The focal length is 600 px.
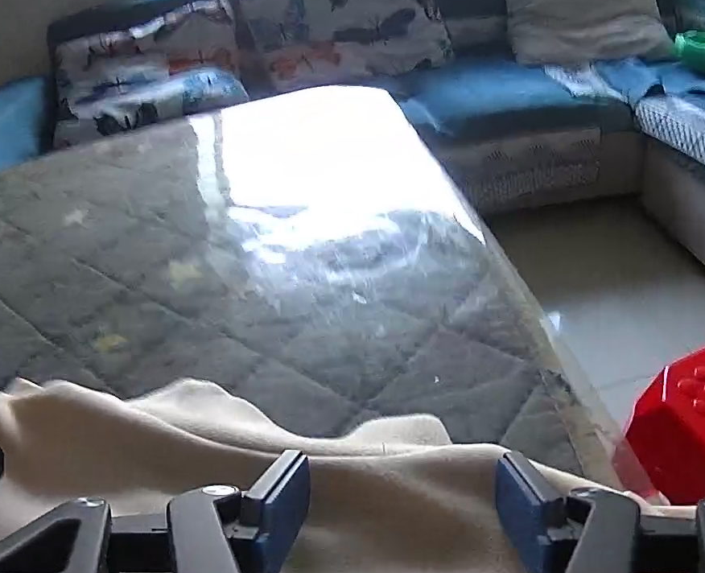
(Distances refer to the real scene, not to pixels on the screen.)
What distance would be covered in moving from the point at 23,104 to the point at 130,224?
1477 millimetres

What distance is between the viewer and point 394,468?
163mm

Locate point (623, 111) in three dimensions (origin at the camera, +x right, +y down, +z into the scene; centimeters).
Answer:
(70.7, -47.5, 143.1)

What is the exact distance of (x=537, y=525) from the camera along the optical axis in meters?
0.09

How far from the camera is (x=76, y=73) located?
1670 mm

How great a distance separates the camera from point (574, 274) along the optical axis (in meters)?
1.37

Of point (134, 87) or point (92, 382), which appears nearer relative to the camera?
point (92, 382)

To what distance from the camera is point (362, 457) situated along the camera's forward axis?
0.551 feet

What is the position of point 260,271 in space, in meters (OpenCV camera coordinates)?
(-0.048, -0.008, 0.309)

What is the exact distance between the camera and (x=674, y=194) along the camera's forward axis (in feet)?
4.47

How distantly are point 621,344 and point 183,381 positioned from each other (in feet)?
3.68

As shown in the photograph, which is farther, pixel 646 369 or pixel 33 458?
pixel 646 369

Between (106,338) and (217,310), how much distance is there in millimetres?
58

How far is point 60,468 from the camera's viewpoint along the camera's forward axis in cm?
17.9

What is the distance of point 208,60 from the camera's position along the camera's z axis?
1732mm

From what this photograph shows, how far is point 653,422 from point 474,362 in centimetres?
31.7

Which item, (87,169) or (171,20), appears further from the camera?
(171,20)

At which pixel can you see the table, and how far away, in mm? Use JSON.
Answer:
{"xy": [161, 262], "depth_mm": 332}

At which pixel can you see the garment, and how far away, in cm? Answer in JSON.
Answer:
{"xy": [386, 488], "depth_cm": 16.0}
